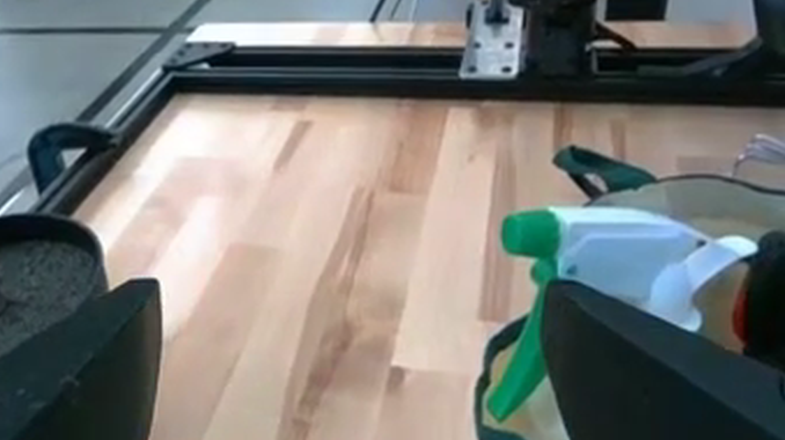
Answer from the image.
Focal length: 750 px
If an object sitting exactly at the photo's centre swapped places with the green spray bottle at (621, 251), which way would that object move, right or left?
right
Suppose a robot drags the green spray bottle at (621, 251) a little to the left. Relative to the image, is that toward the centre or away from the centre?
toward the centre
